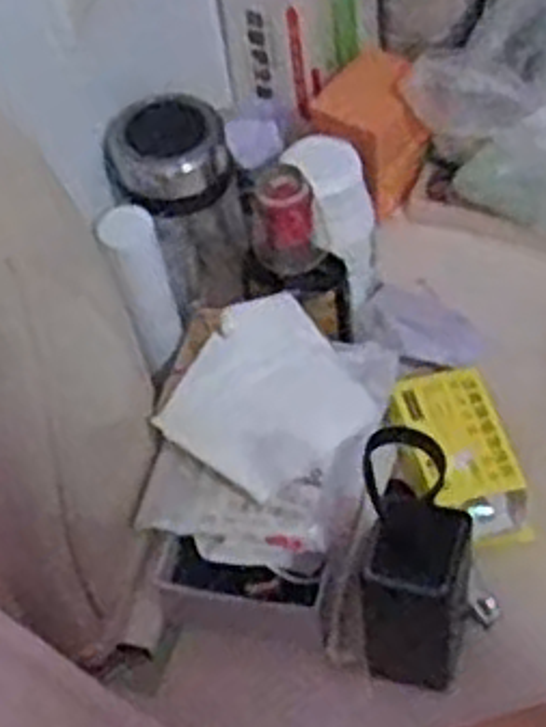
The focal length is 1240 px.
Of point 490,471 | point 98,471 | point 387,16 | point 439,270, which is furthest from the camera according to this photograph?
point 387,16

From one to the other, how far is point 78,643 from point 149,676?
4.9 cm

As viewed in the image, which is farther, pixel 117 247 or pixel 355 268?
pixel 355 268

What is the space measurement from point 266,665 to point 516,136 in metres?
0.445

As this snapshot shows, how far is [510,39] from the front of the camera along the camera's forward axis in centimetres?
97.2

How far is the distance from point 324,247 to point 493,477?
184mm

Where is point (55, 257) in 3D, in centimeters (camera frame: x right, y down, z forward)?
(-10.5, -5.0, 63.3)

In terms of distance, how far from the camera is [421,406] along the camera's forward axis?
82.9 centimetres

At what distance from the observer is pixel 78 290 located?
0.666m

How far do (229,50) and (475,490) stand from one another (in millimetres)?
399

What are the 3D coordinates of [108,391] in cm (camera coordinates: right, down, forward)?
(-9.1, 1.7, 71.6)

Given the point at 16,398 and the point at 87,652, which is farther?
the point at 87,652

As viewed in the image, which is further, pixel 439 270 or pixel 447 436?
pixel 439 270

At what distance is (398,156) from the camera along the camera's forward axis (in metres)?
0.961

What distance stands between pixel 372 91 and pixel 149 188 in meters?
0.253

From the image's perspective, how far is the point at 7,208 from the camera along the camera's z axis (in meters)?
0.586

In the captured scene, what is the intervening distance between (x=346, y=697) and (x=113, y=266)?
0.292m

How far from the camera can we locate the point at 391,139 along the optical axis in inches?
37.92

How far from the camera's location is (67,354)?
2.173 feet

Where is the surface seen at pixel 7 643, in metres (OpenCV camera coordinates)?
(-0.097, 0.103, 0.459)

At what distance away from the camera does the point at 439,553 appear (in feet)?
2.131

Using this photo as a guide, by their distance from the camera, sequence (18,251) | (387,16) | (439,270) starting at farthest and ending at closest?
(387,16), (439,270), (18,251)

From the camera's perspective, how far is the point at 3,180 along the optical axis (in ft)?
1.897
